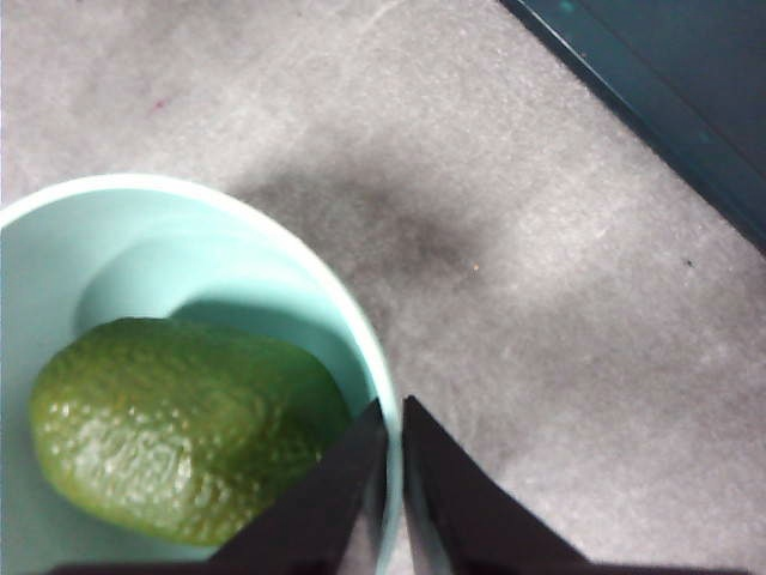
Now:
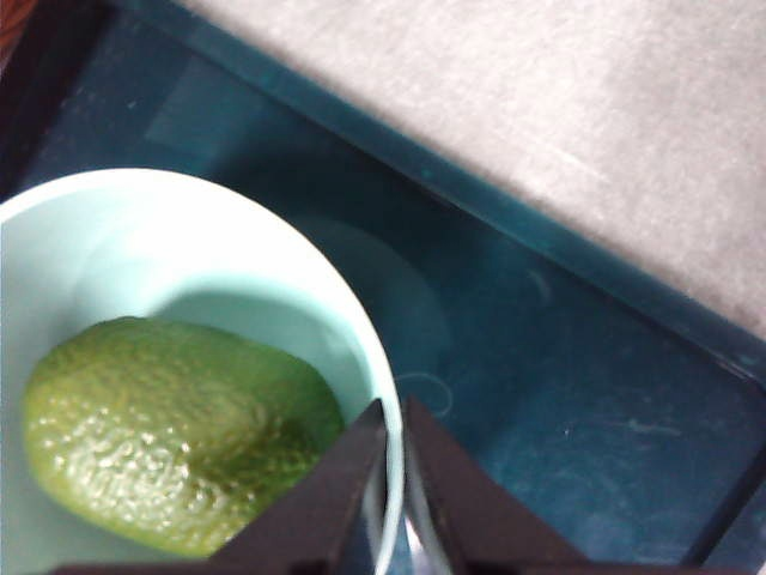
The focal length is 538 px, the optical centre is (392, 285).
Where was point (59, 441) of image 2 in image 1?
moved
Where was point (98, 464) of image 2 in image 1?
moved
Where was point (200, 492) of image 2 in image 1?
moved
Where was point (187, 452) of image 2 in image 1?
moved
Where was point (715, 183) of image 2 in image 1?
out of view
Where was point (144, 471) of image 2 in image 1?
moved
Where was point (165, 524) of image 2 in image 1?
moved
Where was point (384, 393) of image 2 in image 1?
moved
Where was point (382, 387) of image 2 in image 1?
moved
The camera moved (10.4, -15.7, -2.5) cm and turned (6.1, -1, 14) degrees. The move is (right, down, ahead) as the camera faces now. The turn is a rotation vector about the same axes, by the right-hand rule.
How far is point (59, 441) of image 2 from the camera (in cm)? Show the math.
Same point in image 1: it moved, so can't triangulate
Depth ≈ 12.0 cm
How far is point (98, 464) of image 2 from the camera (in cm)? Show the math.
Same point in image 1: it moved, so can't triangulate
Depth ≈ 11.8 cm
